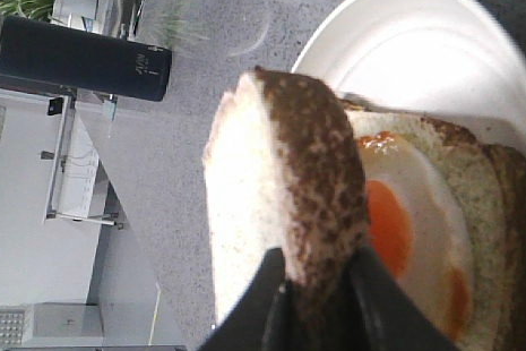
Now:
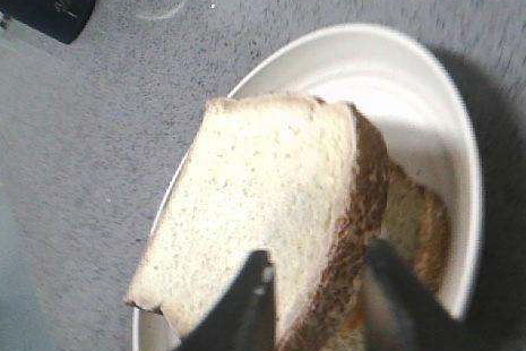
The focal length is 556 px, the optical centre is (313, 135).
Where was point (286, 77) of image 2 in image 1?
[327, 67]
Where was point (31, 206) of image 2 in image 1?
[164, 262]
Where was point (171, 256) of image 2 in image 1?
hidden
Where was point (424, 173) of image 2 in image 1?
[497, 129]
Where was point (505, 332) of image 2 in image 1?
out of view
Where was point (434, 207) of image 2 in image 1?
[510, 168]
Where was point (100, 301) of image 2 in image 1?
hidden
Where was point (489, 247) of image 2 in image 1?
out of view
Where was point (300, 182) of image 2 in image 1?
hidden
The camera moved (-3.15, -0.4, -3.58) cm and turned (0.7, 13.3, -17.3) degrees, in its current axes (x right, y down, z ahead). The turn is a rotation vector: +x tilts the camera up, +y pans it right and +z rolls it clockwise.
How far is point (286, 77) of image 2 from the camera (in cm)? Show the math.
In image 1: (327, 67)
Lens distortion: small
With the camera's turn undone = (327, 67) rotated by (-0.7, -13.3, 17.3) degrees = (217, 60)
Shift in x = 217 - 286 = -69 px
Pixels from centre = 217 - 313 = -96 px
Depth = (focal length * move right - pixels from centre * move ahead) / shift = (556 * (-3.15) - (-96) * (-3.58)) / (-69) = (-1751.4 - 343.68) / (-69) = -2095.08 / (-69) = 30.4 cm
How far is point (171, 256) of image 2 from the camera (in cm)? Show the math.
In image 1: hidden, so can't triangulate
Depth ≈ 25.0 cm
